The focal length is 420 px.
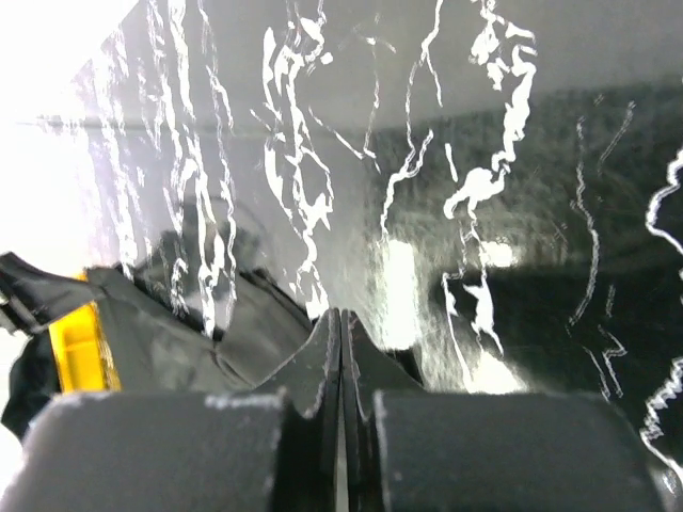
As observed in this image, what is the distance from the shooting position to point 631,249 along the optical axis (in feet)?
0.33

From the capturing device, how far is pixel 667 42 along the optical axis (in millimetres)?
89

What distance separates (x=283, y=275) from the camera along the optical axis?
0.729ft

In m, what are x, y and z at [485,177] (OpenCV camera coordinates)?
(0.042, -0.025, 0.127)

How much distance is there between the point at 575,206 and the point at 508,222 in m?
0.02

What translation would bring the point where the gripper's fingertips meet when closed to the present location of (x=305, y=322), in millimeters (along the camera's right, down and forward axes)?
(-19, 12, 64)

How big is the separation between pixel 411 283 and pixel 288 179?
0.09m

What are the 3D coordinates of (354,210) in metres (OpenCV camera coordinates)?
(0.004, -0.021, 0.172)

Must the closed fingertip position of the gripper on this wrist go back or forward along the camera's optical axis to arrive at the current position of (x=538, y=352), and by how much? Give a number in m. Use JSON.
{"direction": "back", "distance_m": 0.026}

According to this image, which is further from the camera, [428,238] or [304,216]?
[304,216]

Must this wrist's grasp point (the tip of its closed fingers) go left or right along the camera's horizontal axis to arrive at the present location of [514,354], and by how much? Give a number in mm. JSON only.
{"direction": "right", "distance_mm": 54}

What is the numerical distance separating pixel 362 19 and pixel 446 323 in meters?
0.11

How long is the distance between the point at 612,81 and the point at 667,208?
32mm

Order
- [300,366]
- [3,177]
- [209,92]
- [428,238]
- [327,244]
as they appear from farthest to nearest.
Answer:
1. [3,177]
2. [209,92]
3. [327,244]
4. [428,238]
5. [300,366]

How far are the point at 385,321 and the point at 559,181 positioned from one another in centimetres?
8.6

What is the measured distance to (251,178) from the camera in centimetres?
23.0

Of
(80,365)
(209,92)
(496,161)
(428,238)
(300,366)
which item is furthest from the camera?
(80,365)

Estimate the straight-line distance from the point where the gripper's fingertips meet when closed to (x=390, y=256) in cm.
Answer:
3.1

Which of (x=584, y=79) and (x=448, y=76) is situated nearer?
(x=584, y=79)

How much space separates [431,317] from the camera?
0.498 feet

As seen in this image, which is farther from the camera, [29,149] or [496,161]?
[29,149]

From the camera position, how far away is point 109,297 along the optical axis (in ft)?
1.66

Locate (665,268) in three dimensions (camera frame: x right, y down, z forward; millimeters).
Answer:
(75, 2, 96)

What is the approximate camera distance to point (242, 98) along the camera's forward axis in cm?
22.2

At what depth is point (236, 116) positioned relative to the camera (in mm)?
230

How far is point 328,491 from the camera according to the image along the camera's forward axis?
0.07m

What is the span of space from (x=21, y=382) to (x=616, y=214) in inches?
33.26
